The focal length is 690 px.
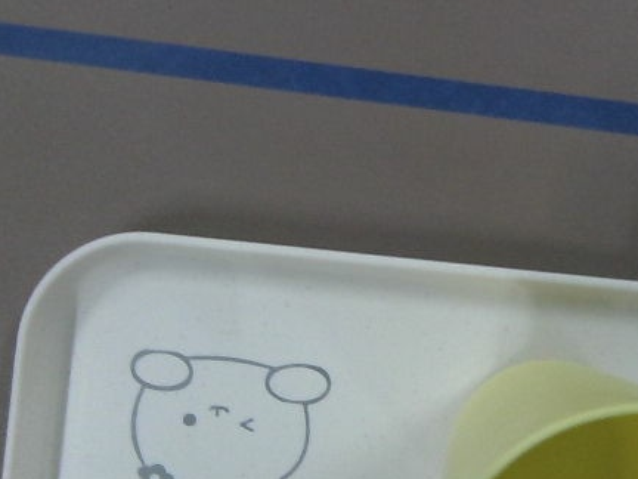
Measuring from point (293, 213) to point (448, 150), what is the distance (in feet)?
0.165

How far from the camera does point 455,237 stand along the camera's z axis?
0.672 feet

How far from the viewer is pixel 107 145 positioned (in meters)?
0.209

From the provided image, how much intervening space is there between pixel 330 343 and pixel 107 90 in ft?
0.327

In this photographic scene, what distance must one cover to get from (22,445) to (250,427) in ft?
0.219

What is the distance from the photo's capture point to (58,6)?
0.681ft

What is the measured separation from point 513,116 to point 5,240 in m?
0.155

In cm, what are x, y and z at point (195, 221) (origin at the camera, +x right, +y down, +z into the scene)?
(-3.6, -0.6, 20.8)

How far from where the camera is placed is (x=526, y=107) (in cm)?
20.2

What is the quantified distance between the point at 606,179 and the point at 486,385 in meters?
0.072

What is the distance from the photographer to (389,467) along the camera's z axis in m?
0.207

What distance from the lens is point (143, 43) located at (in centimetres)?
20.7

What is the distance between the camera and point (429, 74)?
0.667ft

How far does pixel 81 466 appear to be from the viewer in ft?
0.692

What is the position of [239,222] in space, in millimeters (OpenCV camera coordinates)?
(-23, -5, 207)

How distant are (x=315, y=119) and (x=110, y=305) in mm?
82

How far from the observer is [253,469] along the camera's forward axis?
0.686 ft

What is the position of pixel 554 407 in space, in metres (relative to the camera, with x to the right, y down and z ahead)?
(0.062, 0.044, 0.178)
